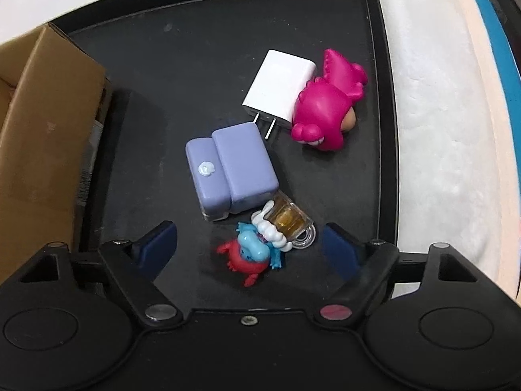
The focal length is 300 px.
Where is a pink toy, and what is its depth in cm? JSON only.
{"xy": [328, 103], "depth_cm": 17.2}
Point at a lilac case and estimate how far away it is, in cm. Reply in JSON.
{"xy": [231, 171], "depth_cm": 16.7}
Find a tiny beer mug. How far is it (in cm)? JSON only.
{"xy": [291, 219], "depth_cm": 17.3}
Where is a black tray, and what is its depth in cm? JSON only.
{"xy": [380, 51], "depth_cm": 19.2}
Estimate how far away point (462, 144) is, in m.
0.17
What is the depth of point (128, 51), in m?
0.27
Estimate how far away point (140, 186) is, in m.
0.23
